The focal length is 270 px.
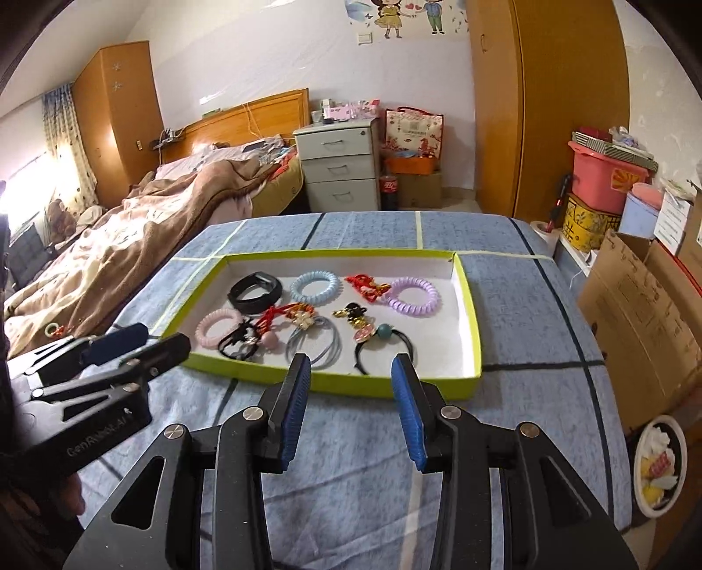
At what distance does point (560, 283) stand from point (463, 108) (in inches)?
63.45

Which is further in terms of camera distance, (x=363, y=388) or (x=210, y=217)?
(x=210, y=217)

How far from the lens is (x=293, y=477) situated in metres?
0.15

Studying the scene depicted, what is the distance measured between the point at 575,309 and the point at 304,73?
75.94 inches

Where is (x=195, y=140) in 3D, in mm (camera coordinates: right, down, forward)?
(-1227, -1229, 1645)

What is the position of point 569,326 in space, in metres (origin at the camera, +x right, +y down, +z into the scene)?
(0.219, 0.032, 0.201)

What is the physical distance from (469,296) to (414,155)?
58.84 inches

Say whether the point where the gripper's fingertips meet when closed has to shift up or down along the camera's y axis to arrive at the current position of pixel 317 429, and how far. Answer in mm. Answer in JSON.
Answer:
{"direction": "down", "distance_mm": 59}

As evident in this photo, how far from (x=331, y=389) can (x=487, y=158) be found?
145.4 cm

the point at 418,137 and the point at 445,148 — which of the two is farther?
the point at 445,148

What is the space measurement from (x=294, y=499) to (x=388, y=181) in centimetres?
153.8

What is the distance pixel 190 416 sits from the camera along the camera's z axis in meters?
0.18

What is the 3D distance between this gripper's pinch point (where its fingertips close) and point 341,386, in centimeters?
5.9

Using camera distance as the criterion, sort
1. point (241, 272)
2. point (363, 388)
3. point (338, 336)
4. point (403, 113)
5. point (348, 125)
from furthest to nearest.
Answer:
point (403, 113), point (348, 125), point (241, 272), point (338, 336), point (363, 388)

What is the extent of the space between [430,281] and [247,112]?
189.9 centimetres

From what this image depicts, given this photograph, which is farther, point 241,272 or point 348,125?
point 348,125

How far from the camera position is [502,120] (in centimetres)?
82.4

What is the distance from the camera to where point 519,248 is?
0.31 metres

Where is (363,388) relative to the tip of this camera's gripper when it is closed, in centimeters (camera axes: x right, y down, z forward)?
(0.9, 2.8, 4.9)

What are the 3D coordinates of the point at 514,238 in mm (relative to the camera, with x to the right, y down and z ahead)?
(234, -80, 326)

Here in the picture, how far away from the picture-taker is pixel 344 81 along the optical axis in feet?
4.37

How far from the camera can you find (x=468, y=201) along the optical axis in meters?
1.62

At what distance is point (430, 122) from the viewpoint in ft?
4.20

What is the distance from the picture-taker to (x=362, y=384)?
0.572 ft

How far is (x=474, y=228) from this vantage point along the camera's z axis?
1.159 feet

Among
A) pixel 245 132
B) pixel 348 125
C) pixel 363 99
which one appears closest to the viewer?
pixel 348 125

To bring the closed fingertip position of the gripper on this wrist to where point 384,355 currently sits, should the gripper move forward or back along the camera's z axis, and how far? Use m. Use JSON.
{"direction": "forward", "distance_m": 0.086}
